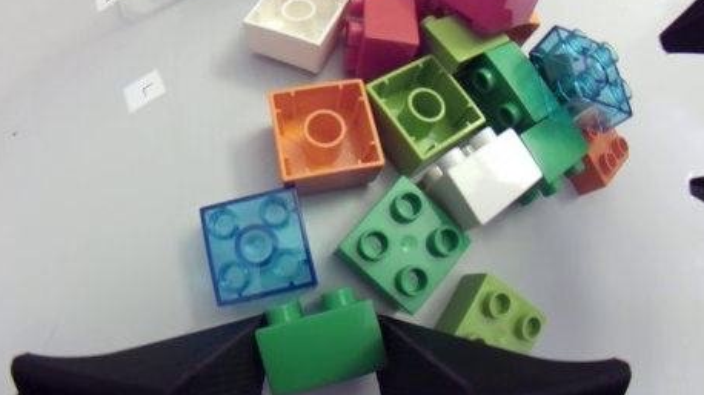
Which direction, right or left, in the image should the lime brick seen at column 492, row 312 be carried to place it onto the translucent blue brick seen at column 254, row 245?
Left.

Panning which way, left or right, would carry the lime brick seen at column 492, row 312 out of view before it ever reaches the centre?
Left.

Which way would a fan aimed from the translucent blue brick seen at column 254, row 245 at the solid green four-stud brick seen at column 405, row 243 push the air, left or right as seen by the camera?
Right.

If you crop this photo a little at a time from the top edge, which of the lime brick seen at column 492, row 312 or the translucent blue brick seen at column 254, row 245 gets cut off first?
The translucent blue brick.

